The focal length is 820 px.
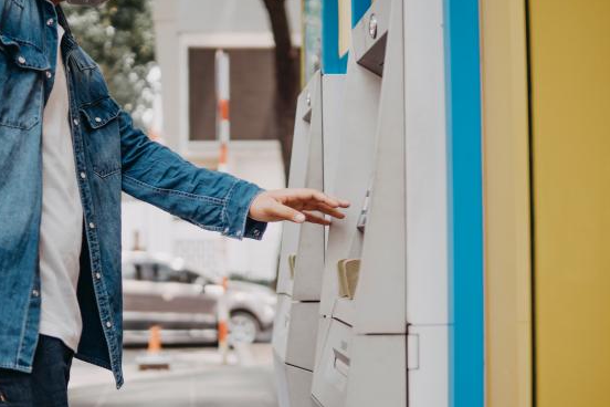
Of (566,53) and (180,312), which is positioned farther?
(180,312)

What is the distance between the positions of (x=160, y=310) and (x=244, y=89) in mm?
6973

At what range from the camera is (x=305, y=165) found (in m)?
2.99

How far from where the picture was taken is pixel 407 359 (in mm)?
1820

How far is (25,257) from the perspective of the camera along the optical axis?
1625 mm

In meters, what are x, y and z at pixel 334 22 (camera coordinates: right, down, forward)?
(0.13, -0.81, 3.69)

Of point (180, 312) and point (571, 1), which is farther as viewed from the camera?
point (180, 312)

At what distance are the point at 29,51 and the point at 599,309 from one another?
4.16 feet

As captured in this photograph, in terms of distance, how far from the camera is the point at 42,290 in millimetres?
1693

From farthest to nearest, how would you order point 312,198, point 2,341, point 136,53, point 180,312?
point 136,53
point 180,312
point 312,198
point 2,341

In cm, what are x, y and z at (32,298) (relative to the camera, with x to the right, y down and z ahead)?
(-54, 19, 163)

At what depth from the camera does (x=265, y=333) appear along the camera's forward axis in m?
10.8

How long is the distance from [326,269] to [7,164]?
3.22 feet

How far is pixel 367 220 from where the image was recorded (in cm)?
185

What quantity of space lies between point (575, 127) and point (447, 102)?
1.16 feet

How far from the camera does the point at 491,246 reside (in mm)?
1816

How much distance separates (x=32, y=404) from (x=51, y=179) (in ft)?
1.56

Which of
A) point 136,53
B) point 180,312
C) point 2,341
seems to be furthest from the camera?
point 136,53

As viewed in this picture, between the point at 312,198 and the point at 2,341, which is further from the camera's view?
the point at 312,198

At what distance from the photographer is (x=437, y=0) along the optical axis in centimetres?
188

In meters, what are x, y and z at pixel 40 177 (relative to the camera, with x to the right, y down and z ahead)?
(-0.54, -0.05, 1.67)

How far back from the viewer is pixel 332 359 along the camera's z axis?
2071 millimetres

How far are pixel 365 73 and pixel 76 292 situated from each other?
3.17 ft
